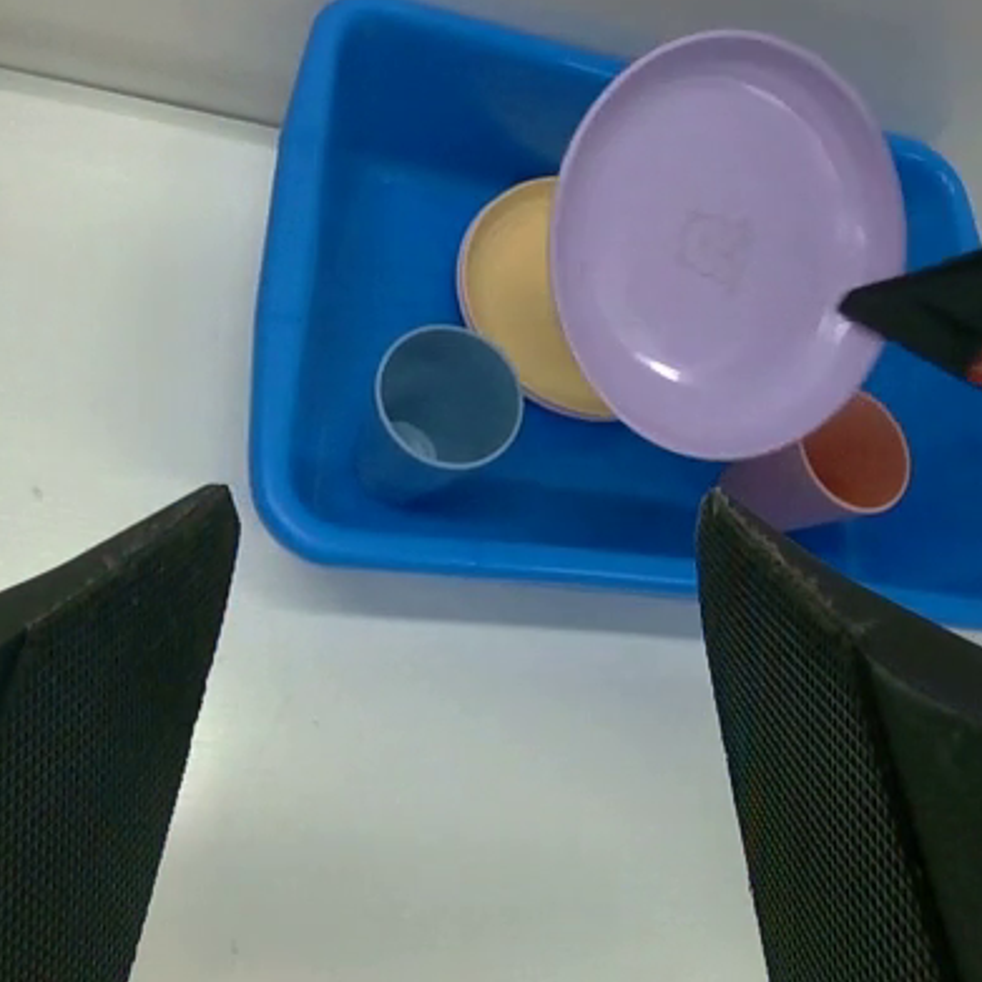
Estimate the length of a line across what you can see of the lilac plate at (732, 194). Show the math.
Physical size ≈ 20.3 cm
Edge pixels: (694, 454), (760, 35)
Apparent size = √((760 − 694)² + (454 − 35)²) = 424 px
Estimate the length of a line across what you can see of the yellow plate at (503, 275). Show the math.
Physical size ≈ 16.9 cm
Edge pixels: (497, 196), (548, 409)
Apparent size = √((548 − 497)² + (409 − 196)²) = 219 px
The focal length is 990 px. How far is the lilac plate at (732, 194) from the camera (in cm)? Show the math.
Depth = focal length × physical size ÷ apparent size = 990 × 20.3 ÷ 424 = 47.4 cm
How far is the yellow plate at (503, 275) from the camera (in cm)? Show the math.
Depth = focal length × physical size ÷ apparent size = 990 × 16.9 ÷ 219 = 76.4 cm
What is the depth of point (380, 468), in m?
0.602
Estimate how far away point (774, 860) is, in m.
0.106
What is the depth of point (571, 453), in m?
0.722
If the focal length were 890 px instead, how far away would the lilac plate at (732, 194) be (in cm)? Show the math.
Depth = focal length × physical size ÷ apparent size = 890 × 20.3 ÷ 424 = 42.6 cm
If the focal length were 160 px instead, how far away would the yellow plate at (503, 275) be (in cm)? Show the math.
Depth = focal length × physical size ÷ apparent size = 160 × 16.9 ÷ 219 = 12.3 cm
